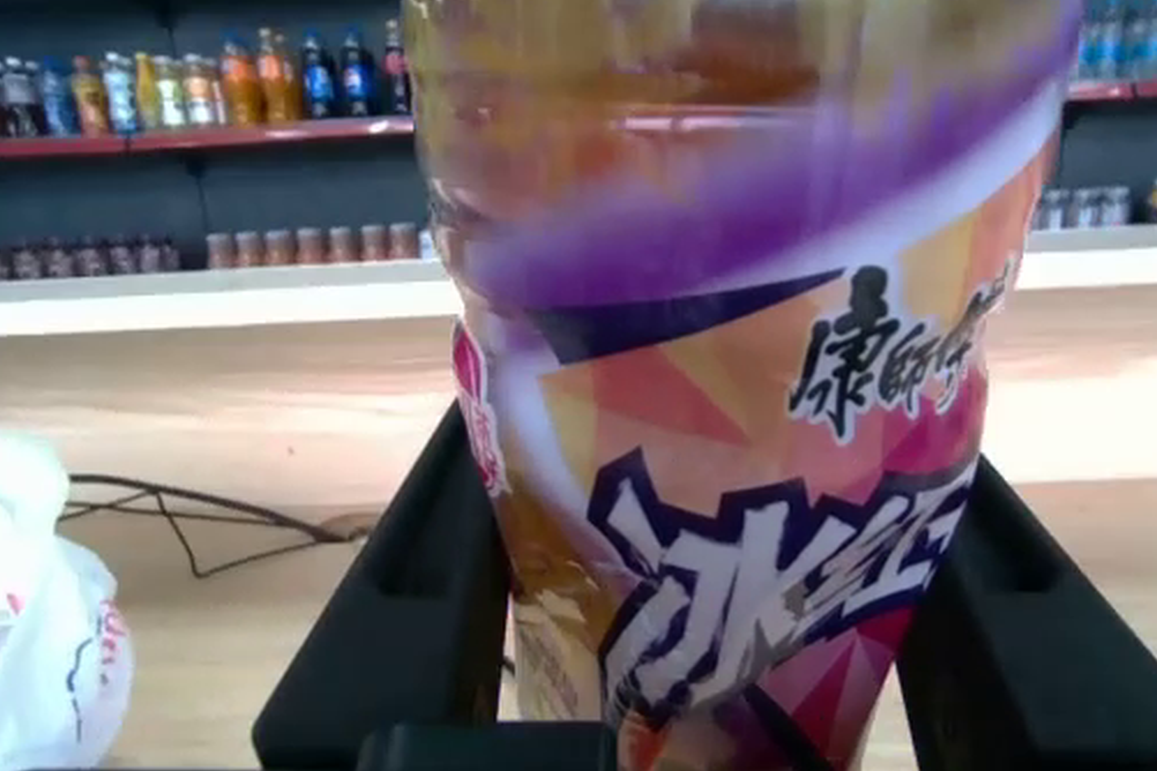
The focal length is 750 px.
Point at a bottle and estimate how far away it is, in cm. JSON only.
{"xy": [319, 77], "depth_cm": 162.3}
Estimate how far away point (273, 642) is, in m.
0.40
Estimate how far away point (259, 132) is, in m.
1.58
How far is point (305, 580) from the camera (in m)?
0.46
